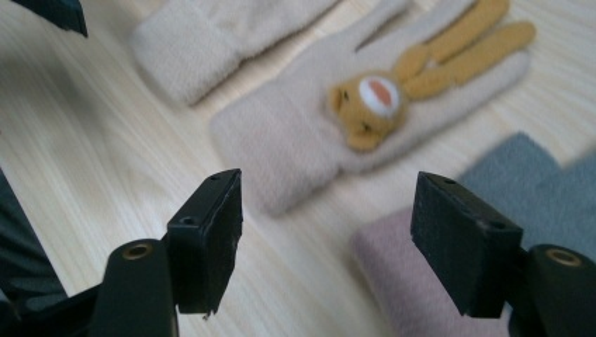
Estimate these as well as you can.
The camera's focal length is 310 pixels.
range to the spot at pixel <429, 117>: 177 mm.
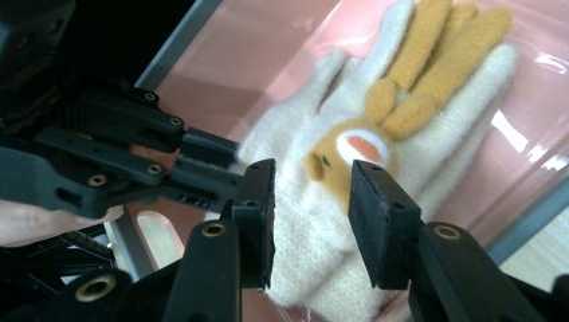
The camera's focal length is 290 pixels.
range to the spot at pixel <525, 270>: 144 mm.
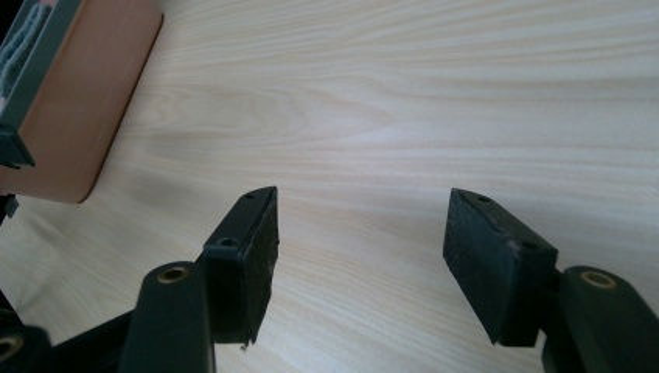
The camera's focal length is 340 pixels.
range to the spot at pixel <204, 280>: 66 mm.
